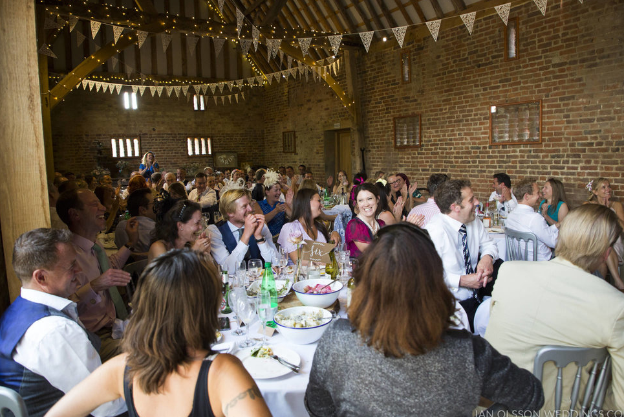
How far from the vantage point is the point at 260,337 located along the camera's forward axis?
194cm

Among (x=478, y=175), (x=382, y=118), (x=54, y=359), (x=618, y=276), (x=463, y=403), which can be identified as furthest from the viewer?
(x=382, y=118)

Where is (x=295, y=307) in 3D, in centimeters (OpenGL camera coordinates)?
(-8, -49, -202)

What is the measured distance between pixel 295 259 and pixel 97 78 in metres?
13.2

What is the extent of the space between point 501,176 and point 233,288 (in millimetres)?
4948

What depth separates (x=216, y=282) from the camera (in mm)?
1228

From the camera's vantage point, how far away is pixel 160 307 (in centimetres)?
114

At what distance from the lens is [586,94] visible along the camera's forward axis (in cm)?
632

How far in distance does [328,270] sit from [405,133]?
7.27 m

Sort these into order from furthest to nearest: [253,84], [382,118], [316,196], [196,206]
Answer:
[253,84]
[382,118]
[316,196]
[196,206]

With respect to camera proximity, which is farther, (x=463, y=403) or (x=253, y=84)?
(x=253, y=84)

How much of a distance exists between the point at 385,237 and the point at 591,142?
667cm

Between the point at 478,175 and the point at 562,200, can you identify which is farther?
the point at 478,175

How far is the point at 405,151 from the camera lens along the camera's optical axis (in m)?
9.48

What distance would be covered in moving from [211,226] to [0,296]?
56.8 inches

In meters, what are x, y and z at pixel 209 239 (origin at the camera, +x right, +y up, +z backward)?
(-0.69, -0.21, -2.81)

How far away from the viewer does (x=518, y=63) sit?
714 centimetres

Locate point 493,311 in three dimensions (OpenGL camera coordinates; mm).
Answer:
(777, -440, -1768)

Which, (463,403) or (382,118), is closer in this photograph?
(463,403)

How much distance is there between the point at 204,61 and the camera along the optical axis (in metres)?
15.3

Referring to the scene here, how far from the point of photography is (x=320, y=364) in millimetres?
1195

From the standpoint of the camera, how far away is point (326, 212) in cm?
629

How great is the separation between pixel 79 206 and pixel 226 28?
22.4 feet
